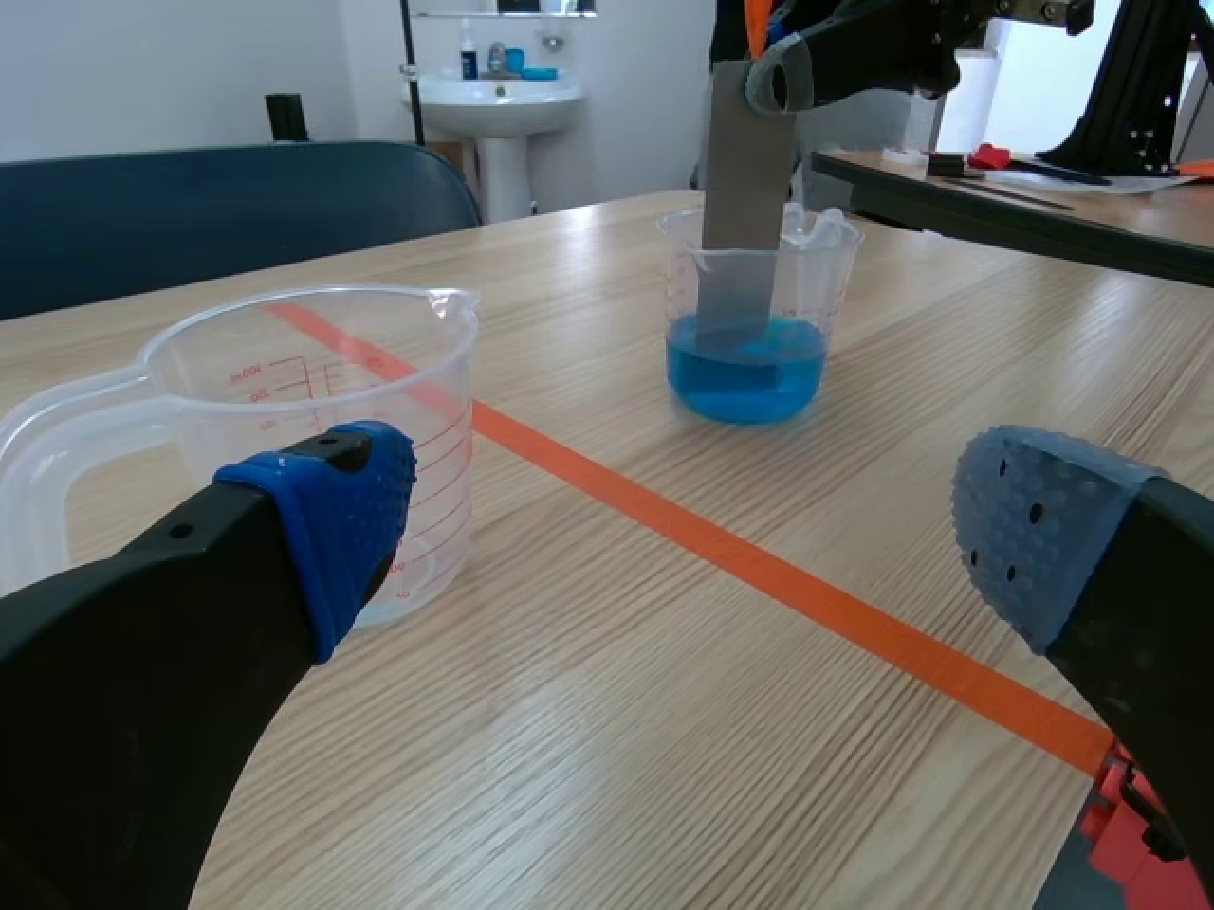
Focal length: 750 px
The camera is 16.4 cm above the table.
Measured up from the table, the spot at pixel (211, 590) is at 11.4 cm.
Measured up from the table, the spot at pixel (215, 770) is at 9.6 cm.
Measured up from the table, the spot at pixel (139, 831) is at 10.1 cm.
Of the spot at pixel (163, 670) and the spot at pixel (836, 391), the spot at pixel (163, 670) is higher.
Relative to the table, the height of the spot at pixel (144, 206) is 4.2 cm.
